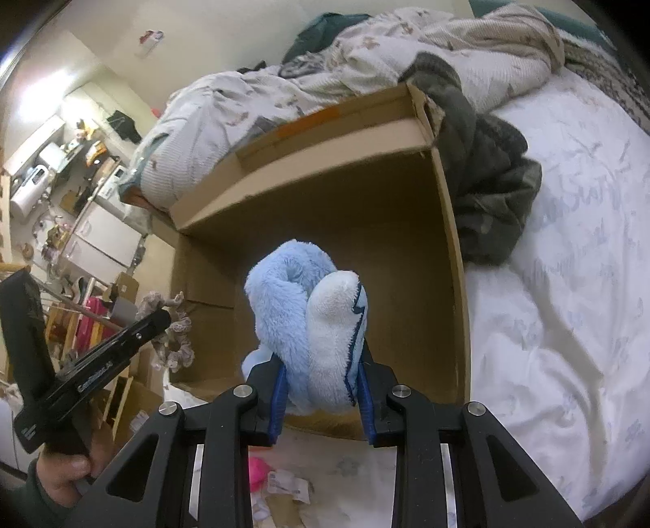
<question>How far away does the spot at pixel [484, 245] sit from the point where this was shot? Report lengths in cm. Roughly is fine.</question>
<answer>20 cm</answer>
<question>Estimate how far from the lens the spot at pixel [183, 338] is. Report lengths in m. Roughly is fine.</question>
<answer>0.20 m</answer>
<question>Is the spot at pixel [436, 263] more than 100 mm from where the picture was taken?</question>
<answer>yes</answer>
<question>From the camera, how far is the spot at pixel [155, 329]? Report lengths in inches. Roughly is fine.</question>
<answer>7 in</answer>
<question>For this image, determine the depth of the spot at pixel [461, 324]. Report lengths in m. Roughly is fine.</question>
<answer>0.12 m</answer>
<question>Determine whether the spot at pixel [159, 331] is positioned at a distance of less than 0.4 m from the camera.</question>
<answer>yes</answer>
